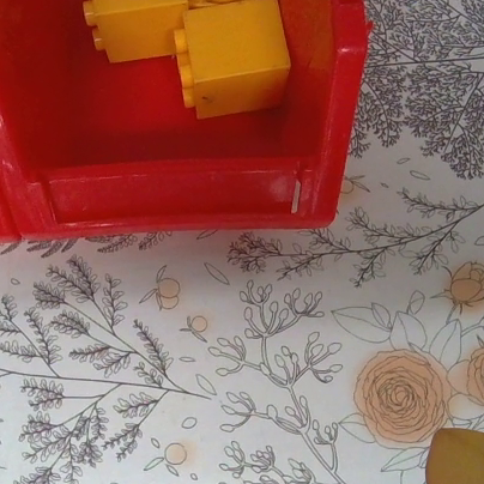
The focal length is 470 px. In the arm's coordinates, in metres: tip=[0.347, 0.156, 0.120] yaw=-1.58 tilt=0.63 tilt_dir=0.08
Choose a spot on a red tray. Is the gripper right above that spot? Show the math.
Red tray: pixel (76, 144)
Where the gripper would land: (210, 409)
Gap right in the picture ≈ -0.057 m
Gap up in the picture ≈ 0.118 m
Picture right, in the arm's axes = (cos(yaw), sin(yaw)) = (cos(-1.58), sin(-1.58)) = (-0.009, -1.000)
Picture up, in the arm's axes = (-sin(yaw), cos(yaw)) = (1.000, -0.009)
Move = gap right * picture right + gap up * picture up = -0.057 * (-0.009, -1.000) + 0.118 * (1.000, -0.009) = (0.119, 0.056) m
Target = tip + move = (0.347, 0.156) + (0.119, 0.056) = (0.466, 0.212) m
Distance to move = sqrt(0.119^2 + 0.056^2) = 0.132 m
Lined up (within 0.02 m)? 0.132 >= 0.02, so no
